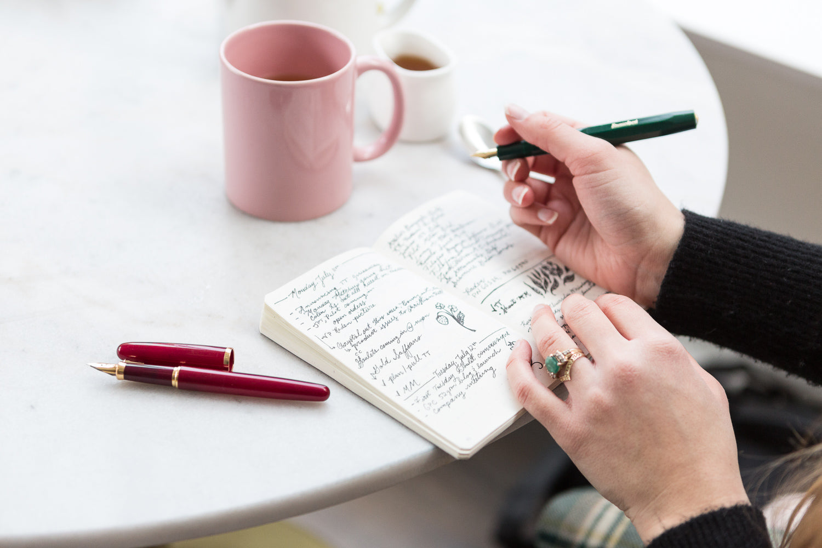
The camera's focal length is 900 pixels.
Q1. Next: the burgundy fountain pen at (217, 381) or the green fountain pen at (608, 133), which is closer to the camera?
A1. The burgundy fountain pen.

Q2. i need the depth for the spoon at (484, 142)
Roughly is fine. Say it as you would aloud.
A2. Sixty-one centimetres.

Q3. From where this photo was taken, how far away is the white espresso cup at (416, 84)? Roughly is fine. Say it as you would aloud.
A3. Sixty centimetres.

